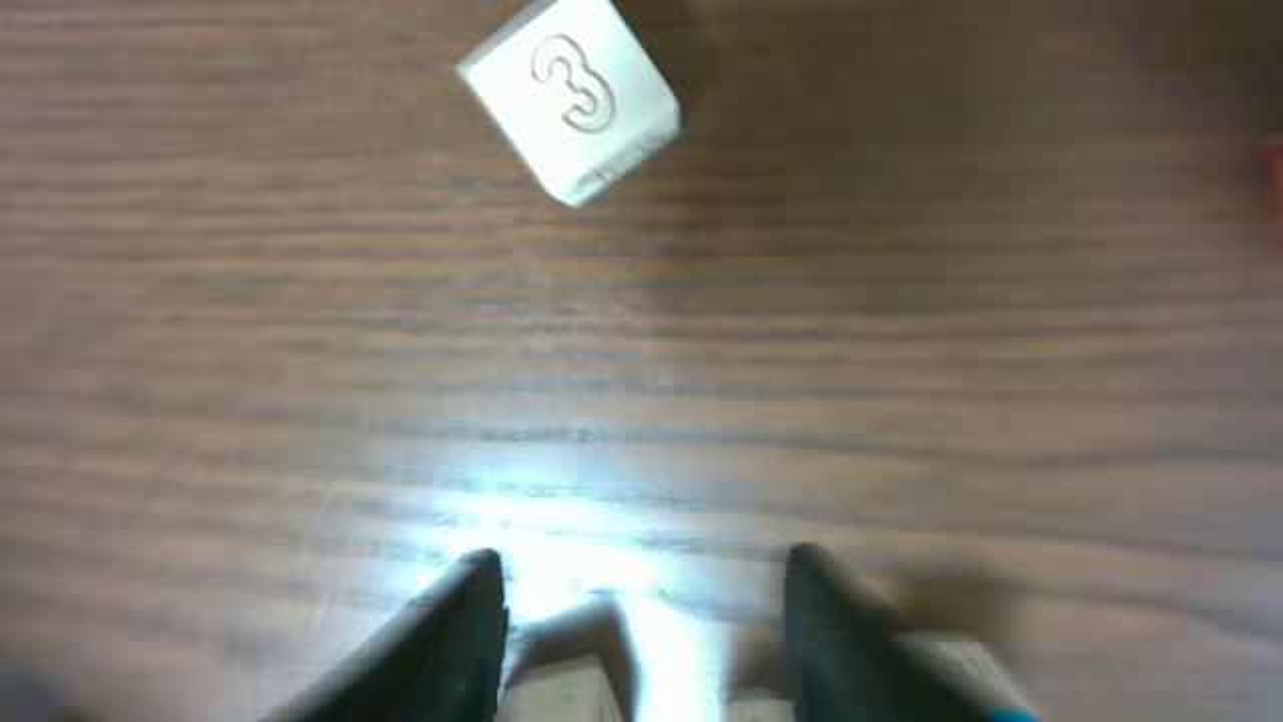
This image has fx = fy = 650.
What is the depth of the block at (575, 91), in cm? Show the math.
True size: about 3.0 cm
Opposite edges: (510, 139), (639, 44)
Apparent size = sqrt((639 - 510)^2 + (139 - 44)^2) = 160 px
Depth = focal length * true size / apparent size = 650 * 3.0 / 160 = 12.2 cm
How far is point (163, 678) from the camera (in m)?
0.181
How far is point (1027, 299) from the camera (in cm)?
15.5
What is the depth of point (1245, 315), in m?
0.153
